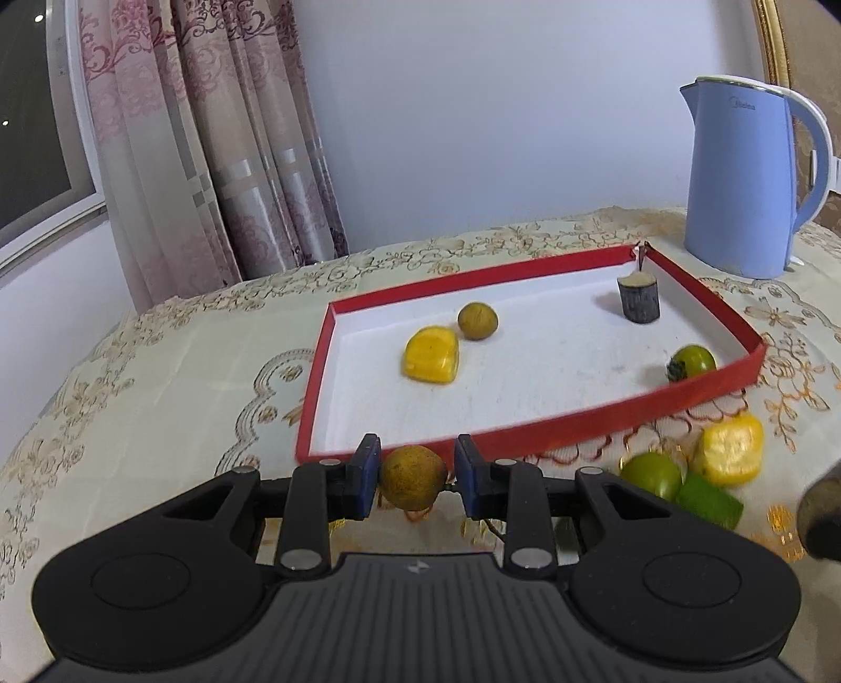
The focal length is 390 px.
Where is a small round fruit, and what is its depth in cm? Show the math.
Position in the image: (413, 475)
Edge pixels: (385, 459), (437, 494)
Span in pixels = sqrt((437 - 385)**2 + (494 - 459)**2) = 63 px
True span ~ 2.2 cm
Depth = focal length * true span / span in pixels = 390 * 2.2 / 63 = 13.6 cm
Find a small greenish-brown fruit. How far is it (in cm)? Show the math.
Position in the image: (477, 319)
Edge pixels: (458, 321), (498, 321)
Span in pixels = 498 - 458 = 40 px
True span ~ 3.1 cm
Depth = focal length * true span / span in pixels = 390 * 3.1 / 40 = 30.2 cm
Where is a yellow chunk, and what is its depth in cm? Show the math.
Position in the image: (430, 356)
Edge pixels: (428, 381), (434, 325)
Span in pixels = sqrt((434 - 428)**2 + (381 - 325)**2) = 56 px
True span ~ 4.2 cm
Depth = focal length * true span / span in pixels = 390 * 4.2 / 56 = 29.2 cm
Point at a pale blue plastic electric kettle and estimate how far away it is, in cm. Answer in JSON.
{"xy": [742, 214], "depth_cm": 30.5}
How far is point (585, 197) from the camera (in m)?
0.984
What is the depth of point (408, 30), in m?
0.835
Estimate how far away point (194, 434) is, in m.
0.283
